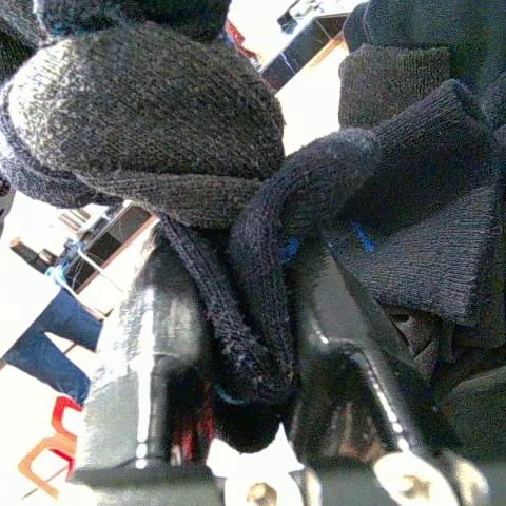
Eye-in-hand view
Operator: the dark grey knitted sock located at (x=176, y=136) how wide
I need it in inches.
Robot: Approximately 1.0 in.
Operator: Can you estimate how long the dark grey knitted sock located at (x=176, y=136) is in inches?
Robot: Probably 1.6 in.
